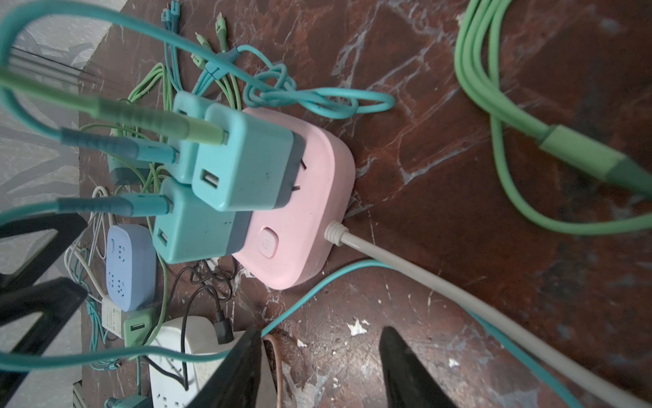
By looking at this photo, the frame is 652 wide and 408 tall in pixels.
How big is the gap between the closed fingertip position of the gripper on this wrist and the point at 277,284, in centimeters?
5.2

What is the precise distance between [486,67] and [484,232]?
2.82 inches

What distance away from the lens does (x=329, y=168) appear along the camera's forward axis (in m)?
0.12

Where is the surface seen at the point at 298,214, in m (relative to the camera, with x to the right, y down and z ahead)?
(-0.011, 0.005, 0.131)

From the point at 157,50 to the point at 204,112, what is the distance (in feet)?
0.98

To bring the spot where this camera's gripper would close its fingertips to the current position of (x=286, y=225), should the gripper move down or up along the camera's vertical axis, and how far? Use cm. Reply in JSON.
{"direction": "up", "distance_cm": 3.9}

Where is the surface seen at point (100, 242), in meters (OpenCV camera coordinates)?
(-0.424, 0.069, 0.447)

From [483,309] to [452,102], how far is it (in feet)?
0.30

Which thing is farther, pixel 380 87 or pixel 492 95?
pixel 380 87

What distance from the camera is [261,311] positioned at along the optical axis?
0.628 ft

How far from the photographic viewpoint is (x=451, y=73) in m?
0.11

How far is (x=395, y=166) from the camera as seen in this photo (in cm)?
13.0

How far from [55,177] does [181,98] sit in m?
0.74

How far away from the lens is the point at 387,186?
0.434ft

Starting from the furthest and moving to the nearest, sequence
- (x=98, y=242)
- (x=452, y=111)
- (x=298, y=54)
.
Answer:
(x=98, y=242) > (x=298, y=54) > (x=452, y=111)

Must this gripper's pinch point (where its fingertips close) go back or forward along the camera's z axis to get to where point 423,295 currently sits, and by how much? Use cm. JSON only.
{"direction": "forward", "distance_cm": 2.7}

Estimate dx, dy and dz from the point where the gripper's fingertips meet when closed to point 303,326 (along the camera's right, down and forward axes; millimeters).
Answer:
(-9, 32, 73)

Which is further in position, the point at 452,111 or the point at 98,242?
the point at 98,242

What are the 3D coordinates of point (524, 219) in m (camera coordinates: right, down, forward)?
(0.090, 0.006, 0.099)

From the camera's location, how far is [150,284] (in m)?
0.29

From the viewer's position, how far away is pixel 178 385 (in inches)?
8.18

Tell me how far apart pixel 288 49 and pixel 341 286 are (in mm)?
166

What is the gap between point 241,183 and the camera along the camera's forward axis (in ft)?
0.32

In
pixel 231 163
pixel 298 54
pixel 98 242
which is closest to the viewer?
pixel 231 163

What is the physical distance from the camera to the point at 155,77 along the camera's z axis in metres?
0.31

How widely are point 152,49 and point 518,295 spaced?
443 mm

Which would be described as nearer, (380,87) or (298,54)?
(380,87)
